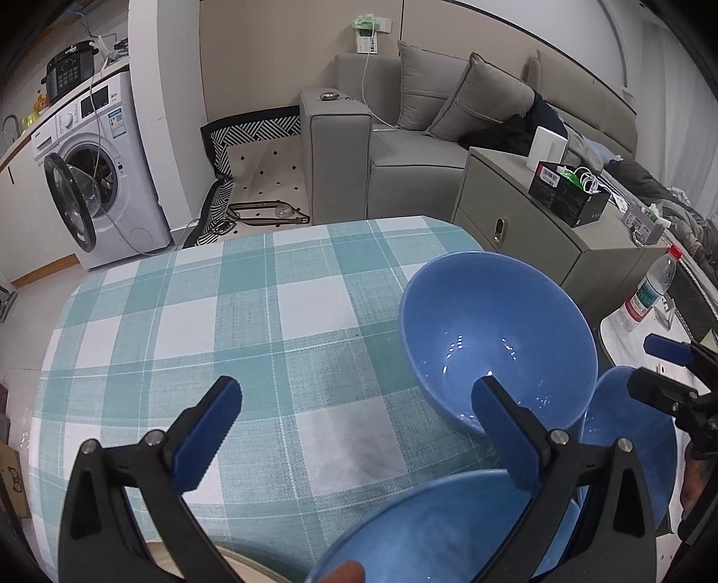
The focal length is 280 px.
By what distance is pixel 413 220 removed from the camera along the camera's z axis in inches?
16.17

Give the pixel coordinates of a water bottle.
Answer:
(650, 287)

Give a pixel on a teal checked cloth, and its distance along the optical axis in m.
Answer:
(251, 323), 0.273 m

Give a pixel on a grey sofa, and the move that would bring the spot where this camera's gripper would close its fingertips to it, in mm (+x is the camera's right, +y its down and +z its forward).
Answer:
(404, 148), offset (177, -591, 779)

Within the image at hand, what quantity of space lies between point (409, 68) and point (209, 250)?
1215 millimetres

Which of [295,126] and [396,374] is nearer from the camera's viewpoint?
[396,374]

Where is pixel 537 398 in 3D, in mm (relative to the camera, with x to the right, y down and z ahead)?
(151, 84, 183)

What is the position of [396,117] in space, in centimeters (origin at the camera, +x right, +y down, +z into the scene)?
(20.3, -91.9, 117.3)

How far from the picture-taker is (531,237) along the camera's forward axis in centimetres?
47.7

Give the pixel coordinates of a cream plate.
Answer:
[251, 567]

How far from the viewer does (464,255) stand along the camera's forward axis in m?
0.226

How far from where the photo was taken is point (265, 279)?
0.316 m

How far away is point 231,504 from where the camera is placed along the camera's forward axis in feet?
0.509

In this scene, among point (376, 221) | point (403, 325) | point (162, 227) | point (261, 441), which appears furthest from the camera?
point (162, 227)

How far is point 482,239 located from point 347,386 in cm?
58.5

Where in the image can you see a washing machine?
[99,180]

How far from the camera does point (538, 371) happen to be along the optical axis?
20.1 cm

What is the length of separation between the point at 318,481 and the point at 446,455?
4.16 inches

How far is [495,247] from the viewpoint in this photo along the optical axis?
1.995ft

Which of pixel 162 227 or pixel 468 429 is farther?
pixel 162 227

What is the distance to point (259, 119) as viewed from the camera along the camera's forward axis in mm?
1177

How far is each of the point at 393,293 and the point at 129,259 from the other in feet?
4.358
